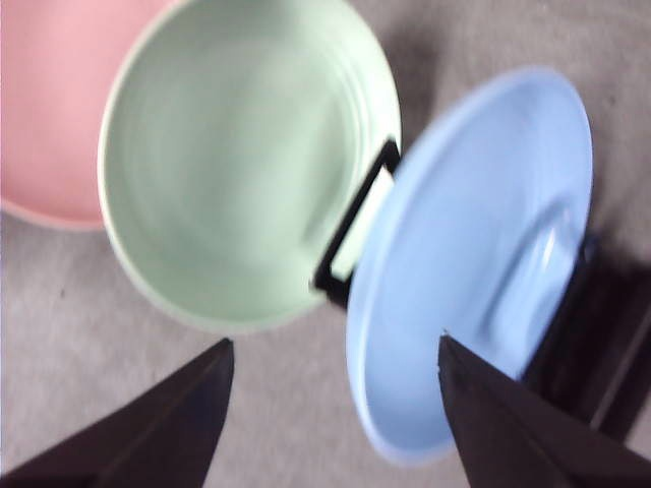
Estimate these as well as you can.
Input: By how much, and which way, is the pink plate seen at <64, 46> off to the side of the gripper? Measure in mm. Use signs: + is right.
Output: -191
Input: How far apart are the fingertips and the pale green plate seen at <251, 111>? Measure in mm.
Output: 197
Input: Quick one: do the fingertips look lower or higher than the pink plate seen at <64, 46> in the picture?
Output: lower
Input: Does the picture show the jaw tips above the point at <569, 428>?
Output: yes
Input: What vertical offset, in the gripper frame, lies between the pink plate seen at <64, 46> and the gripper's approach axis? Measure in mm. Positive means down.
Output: -84
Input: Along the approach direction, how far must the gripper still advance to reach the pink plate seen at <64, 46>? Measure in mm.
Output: 251
